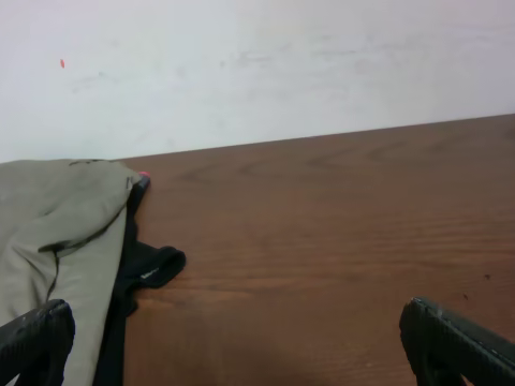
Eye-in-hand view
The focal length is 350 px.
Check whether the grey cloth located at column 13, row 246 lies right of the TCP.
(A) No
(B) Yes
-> A
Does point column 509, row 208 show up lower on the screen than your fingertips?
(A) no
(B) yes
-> A
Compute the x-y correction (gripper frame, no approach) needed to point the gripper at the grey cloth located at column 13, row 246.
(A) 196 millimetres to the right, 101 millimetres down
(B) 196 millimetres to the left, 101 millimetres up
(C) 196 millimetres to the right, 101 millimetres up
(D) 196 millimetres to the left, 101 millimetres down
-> D
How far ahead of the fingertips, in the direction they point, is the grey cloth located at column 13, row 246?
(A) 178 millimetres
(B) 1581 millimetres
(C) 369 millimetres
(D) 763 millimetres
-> A
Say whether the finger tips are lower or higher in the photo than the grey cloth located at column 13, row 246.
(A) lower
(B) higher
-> A
